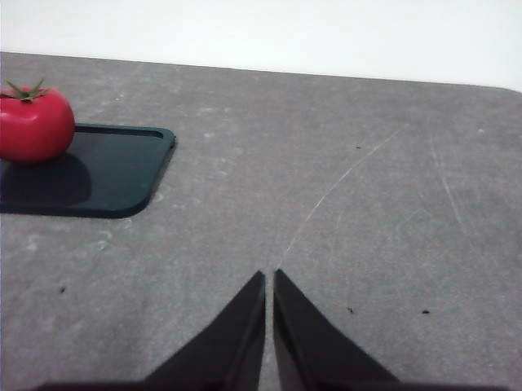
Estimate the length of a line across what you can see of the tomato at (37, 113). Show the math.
Real span ~ 7.9 cm
Opposite edges: (37, 82), (37, 161)
Span in pixels = 161 - 82 = 79 px
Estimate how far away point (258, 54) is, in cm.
66.8
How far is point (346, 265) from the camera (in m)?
0.288
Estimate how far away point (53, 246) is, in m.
0.284
